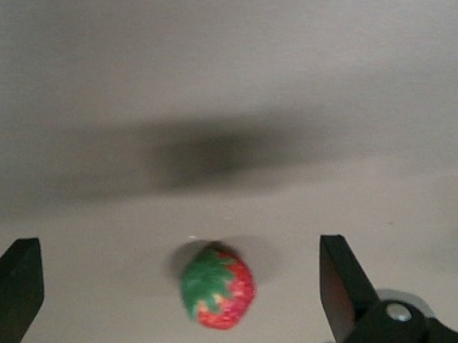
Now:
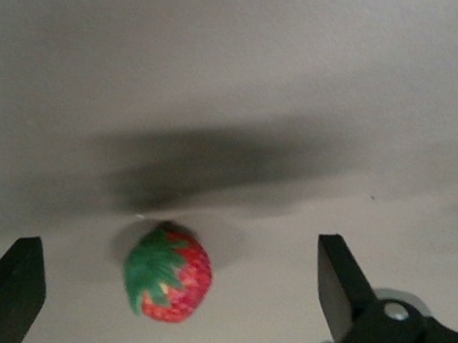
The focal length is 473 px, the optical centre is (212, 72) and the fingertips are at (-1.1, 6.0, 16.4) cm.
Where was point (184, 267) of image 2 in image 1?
[233, 280]
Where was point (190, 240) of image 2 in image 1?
[237, 258]
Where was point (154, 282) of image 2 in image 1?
[208, 293]
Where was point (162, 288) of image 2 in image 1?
[215, 298]
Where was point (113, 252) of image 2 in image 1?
[169, 268]
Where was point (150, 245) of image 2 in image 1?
[204, 262]
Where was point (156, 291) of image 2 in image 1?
[210, 300]
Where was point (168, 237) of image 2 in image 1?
[219, 256]
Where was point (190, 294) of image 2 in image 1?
[239, 304]
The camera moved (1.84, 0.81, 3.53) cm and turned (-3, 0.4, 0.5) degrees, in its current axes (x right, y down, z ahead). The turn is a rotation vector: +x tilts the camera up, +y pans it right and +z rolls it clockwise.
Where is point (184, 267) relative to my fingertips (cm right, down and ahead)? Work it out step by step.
Same point in image 1: (233, 280)
Lens distortion: small
With the camera's turn undone = (233, 280) rotated by (3, -0.4, -0.5) degrees = (231, 251)
Parallax in x = 231 − 184 = 47 px
Pixels from centre = 231 − 212 = 19 px
Depth = (focal length × move right − pixels from centre × move ahead) / parallax = (473 × 1.84 − 19 × 3.53) / 47 = (870.32 − 67.07) / 47 = 803.25 / 47 = 17.1 cm
Right of the camera = (x − centre x) × depth / focal length = (184 − 212) × 17.1 / 473 = -1.0 cm
Down from the camera = (y − centre y) × depth / focal length = (267 − 72) × 17.1 / 473 = 7.0 cm
From the fingertips = (right, down, depth) − fingertips = (-1.0, 7.0, 17.1) − (-1.1, 6.0, 16.4) = (0.1, 1.0, 0.7) cm
Between the fingers? maybe
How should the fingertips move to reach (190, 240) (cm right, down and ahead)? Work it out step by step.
Same point in image 1: (237, 258)
Lens distortion: small
With the camera's turn undone = (237, 258) rotated by (3, -0.4, -0.5) degrees = (235, 230)
Parallax in x = 235 − 190 = 45 px
Pixels from centre = 235 − 212 = 23 px
Depth = (focal length × move right − pixels from centre × move ahead) / parallax = (473 × 1.84 − 23 × 3.53) / 45 = (870.32 − 81.19) / 45 = 789.13 / 45 = 17.5 cm
Right of the camera = (x − centre x) × depth / focal length = (190 − 212) × 17.5 / 473 = -0.8 cm
Down from the camera = (y − centre y) × depth / focal length = (240 − 72) × 17.5 / 473 = 6.2 cm
From the fingertips = (right, down, depth) − fingertips = (-0.8, 6.2, 17.5) − (-1.1, 6.0, 16.4) = (0.3, 0.2, 1.1) cm
Between the fingers? maybe
